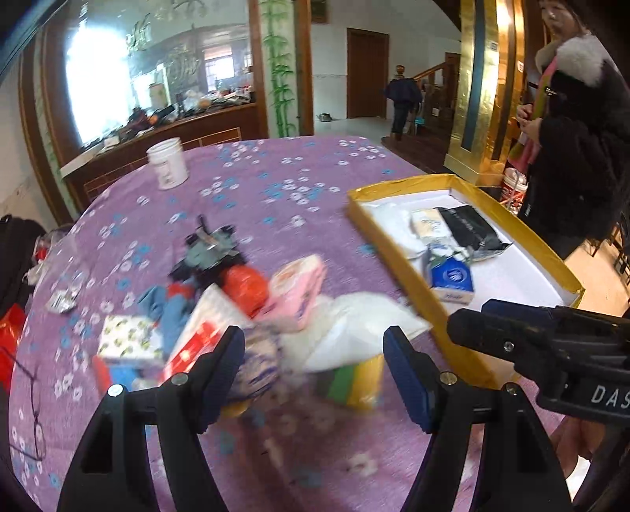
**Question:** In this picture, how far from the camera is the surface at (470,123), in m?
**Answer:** 1.500m

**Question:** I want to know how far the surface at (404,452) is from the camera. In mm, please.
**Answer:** 137mm

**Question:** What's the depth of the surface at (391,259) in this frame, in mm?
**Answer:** 261mm

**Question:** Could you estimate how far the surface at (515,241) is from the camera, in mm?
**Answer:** 286mm

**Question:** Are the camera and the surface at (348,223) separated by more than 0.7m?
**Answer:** No

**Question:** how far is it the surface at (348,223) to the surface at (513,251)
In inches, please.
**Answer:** 10.7in

